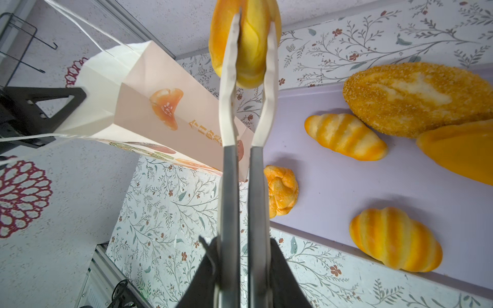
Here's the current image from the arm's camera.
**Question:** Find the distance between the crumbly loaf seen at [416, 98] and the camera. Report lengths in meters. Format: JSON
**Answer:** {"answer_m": 0.22}

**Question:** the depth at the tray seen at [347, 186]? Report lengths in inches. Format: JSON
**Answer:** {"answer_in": 11}

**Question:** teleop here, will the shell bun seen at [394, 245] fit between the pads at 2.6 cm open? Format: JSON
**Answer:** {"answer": false}

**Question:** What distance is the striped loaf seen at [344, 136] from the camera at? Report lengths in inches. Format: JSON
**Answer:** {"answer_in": 11}

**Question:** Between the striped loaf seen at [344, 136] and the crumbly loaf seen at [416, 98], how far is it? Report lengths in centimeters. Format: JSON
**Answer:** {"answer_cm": 9}

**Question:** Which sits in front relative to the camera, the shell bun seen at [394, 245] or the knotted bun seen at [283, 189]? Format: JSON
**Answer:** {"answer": "shell bun"}

